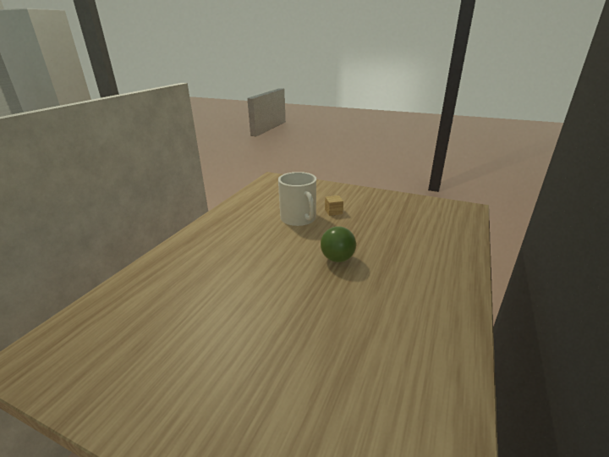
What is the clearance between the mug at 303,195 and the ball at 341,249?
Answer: 8.5 centimeters.
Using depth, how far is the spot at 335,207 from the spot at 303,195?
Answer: 10.7 centimeters.
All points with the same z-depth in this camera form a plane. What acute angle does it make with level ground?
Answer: 60 deg.
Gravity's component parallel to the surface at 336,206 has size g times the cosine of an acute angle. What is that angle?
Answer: 1 deg.
